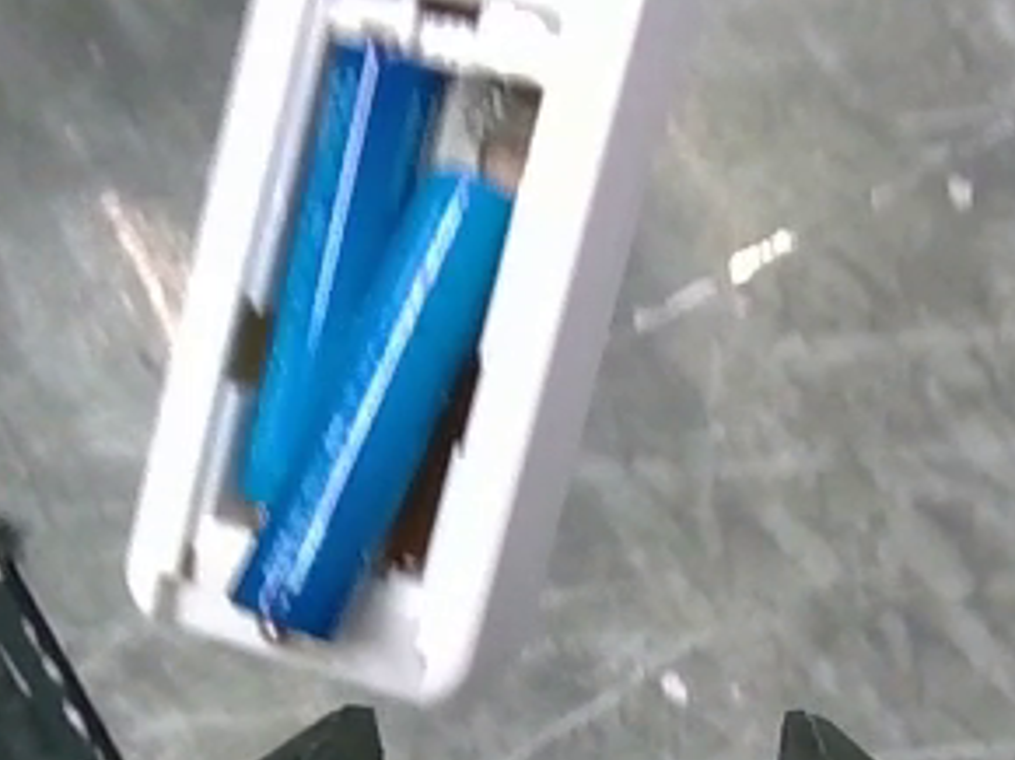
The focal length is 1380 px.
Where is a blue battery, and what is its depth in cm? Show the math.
Position in the image: (404, 355)
Edge pixels: (275, 632), (483, 180)
Size in pixels = √((483 - 275)² + (632 - 180)²) = 498 px
Real size ≈ 4.3 cm
Depth = focal length × real size / size in pixels = 1380 × 4.3 / 498 = 11.9 cm
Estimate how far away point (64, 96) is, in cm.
34.4
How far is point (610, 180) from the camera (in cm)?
12.1
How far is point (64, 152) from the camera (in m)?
0.345
